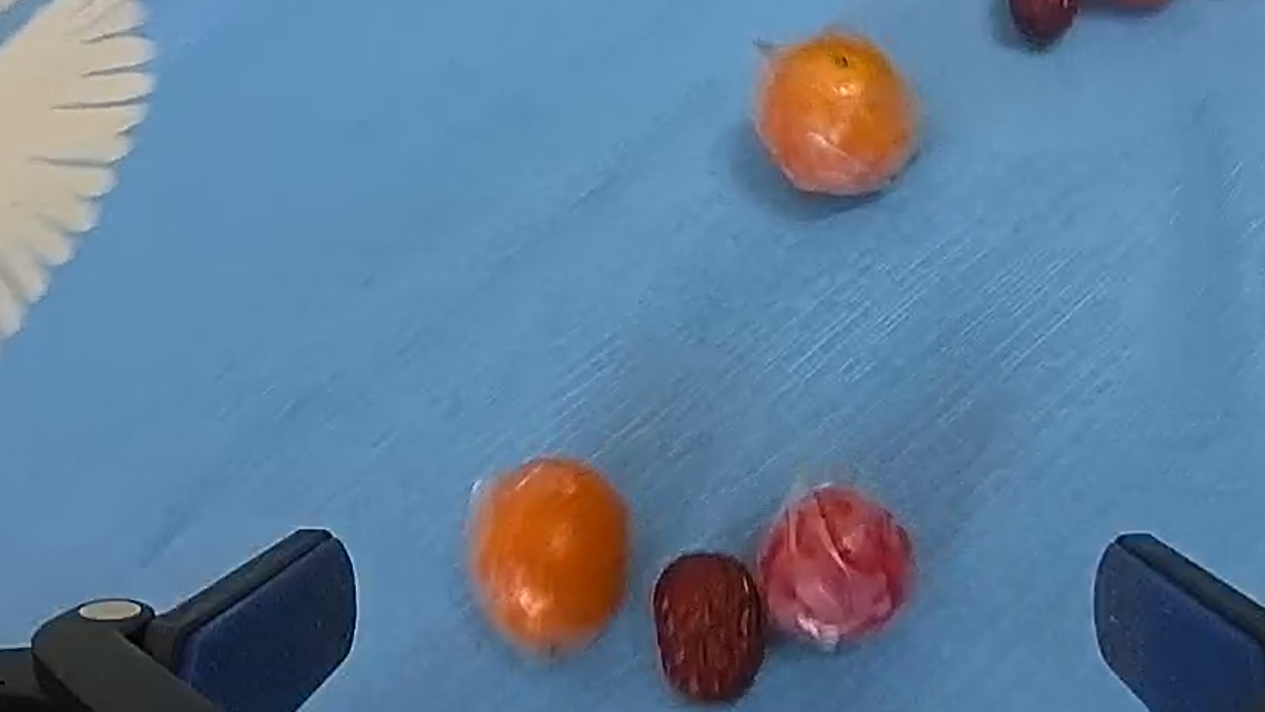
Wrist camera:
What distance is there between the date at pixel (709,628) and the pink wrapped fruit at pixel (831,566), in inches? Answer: About 1.1 in
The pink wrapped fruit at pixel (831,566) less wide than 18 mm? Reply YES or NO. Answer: NO
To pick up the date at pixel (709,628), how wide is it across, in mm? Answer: About 23 mm
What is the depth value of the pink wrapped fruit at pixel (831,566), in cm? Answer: About 21.2 cm
